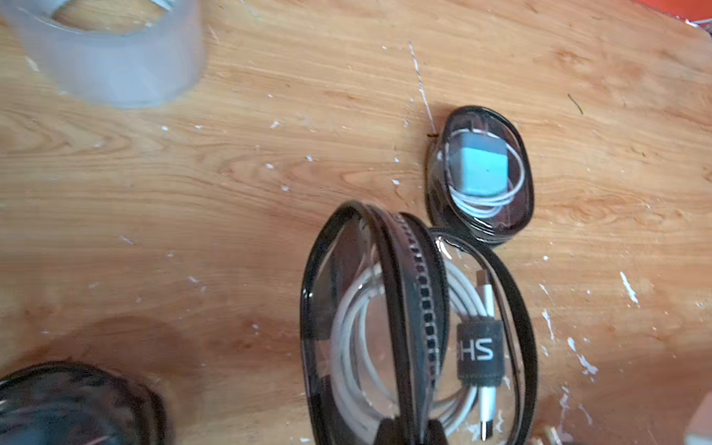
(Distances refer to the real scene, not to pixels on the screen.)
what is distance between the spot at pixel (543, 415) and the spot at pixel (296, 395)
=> Roughly 165 millimeters.
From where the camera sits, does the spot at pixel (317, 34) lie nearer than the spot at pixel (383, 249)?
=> Nope.
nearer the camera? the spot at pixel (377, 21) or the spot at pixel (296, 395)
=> The spot at pixel (296, 395).
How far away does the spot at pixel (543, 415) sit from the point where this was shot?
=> Roughly 220 millimeters.
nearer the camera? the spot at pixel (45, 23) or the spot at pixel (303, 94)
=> The spot at pixel (45, 23).
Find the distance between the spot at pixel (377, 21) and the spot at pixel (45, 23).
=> Roughly 224 millimeters.
